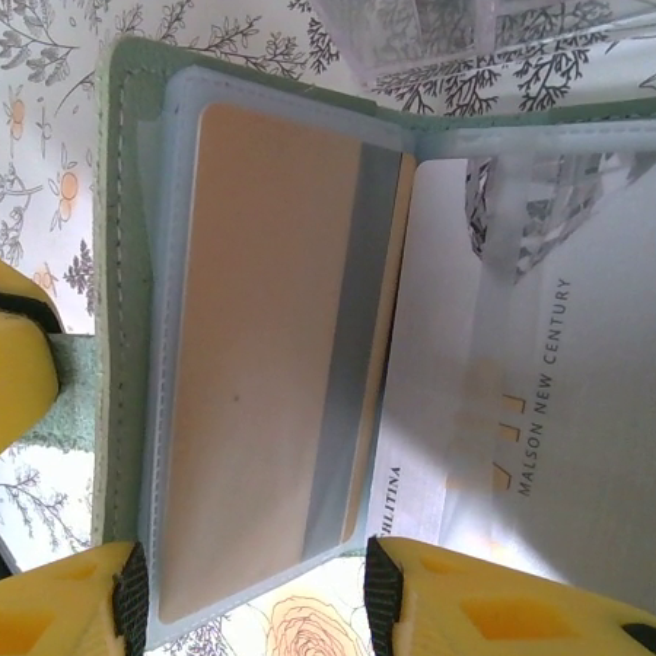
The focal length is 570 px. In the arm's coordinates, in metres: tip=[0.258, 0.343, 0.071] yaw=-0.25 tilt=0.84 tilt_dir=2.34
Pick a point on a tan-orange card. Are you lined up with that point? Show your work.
Tan-orange card: at (260, 362)
Spot straight below the gripper: (408, 494)
Gap right in the image ≈ -0.004 m
Gap up in the image ≈ 0.033 m
Image right, in the arm's axes = (cos(yaw), sin(yaw)) = (cos(-0.25), sin(-0.25)) = (0.969, -0.247)
Image up, in the arm's axes = (-sin(yaw), cos(yaw)) = (0.247, 0.969)
Move = gap right × image right + gap up × image up = -0.004 × (0.969, -0.247) + 0.033 × (0.247, 0.969) = (0.004, 0.033) m
New position = tip + move = (0.258, 0.343) + (0.004, 0.033) = (0.262, 0.376) m
Distance to move = √(0.004² + 0.033²) = 0.033 m
Lined up (within 0.02 m)? 0.033 ≥ 0.02, so no
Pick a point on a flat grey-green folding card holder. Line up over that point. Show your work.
Flat grey-green folding card holder: at (117, 290)
Spot straight below the gripper: (408, 494)
Gap right in the image ≈ -0.005 m
Gap up in the image ≈ 0.045 m
Image right, in the arm's axes = (cos(yaw), sin(yaw)) = (cos(-0.25), sin(-0.25)) = (0.969, -0.247)
Image up, in the arm's axes = (-sin(yaw), cos(yaw)) = (0.247, 0.969)
Move = gap right × image right + gap up × image up = -0.005 × (0.969, -0.247) + 0.045 × (0.247, 0.969) = (0.006, 0.045) m
New position = tip + move = (0.258, 0.343) + (0.006, 0.045) = (0.264, 0.388) m
Distance to move = √(0.006² + 0.045²) = 0.045 m
Lined up before moving (within 0.02 m)? 0.045 ≥ 0.02, so no
